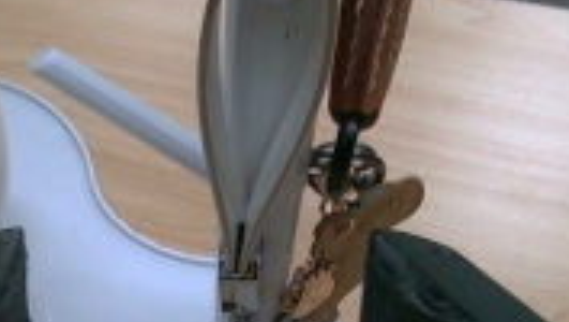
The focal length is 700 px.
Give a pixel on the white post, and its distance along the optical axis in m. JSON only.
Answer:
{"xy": [271, 53], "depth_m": 0.129}

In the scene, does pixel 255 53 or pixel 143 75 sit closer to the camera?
pixel 255 53

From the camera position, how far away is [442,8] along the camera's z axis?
1.224ft

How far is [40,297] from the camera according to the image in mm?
213

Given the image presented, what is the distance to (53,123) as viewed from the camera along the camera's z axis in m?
0.27

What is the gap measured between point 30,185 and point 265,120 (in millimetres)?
141

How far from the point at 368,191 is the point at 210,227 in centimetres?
9.9

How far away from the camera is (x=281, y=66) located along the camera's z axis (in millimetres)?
132

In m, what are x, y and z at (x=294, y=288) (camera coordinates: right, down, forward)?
(0.002, 0.033, 0.185)

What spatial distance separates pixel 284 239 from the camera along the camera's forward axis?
16.8cm

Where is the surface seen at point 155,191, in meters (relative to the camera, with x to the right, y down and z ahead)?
(-0.050, 0.012, 0.268)

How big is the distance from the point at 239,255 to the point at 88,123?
163mm

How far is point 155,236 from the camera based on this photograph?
9.88 inches

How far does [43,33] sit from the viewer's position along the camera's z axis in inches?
13.38

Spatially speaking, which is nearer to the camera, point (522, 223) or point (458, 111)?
point (522, 223)

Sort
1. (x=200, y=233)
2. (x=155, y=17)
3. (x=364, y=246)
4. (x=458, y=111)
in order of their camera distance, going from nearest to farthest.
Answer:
(x=364, y=246) < (x=200, y=233) < (x=458, y=111) < (x=155, y=17)

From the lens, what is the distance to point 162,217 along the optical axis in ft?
0.85
